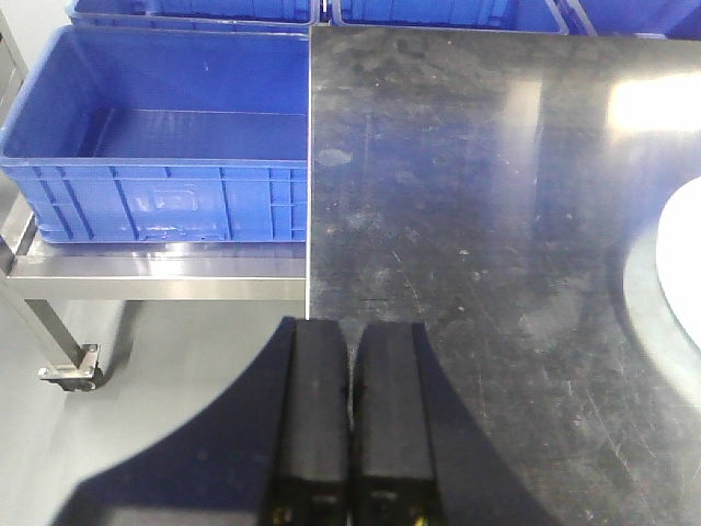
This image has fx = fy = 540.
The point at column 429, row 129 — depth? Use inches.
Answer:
16.0
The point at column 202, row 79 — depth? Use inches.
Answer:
38.4
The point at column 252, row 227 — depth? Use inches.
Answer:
32.0
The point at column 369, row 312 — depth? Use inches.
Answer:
11.7
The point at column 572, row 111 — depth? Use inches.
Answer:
17.0
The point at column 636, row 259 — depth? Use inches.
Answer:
13.3
